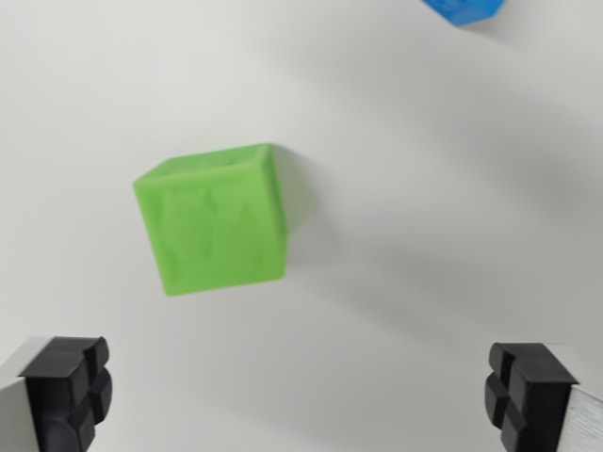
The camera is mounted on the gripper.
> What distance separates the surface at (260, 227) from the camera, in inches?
8 inches.
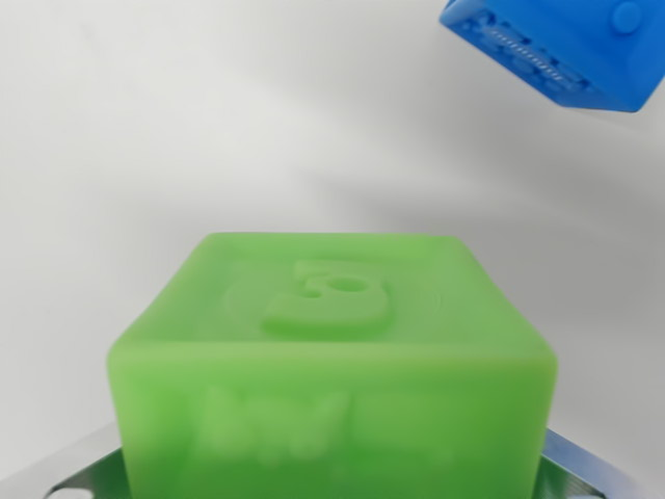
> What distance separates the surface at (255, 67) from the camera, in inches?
7 inches.
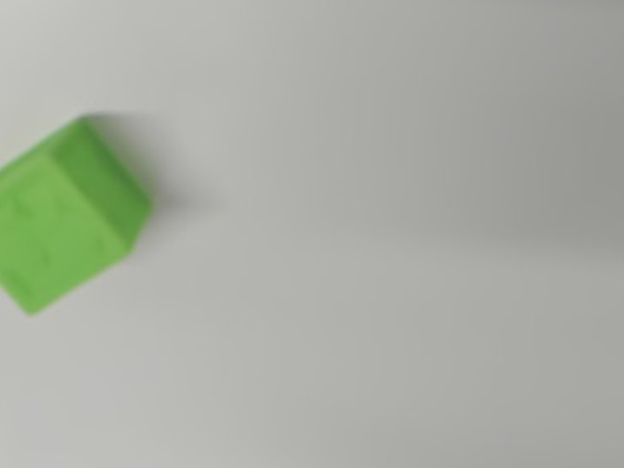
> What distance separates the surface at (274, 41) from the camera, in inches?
15 inches.
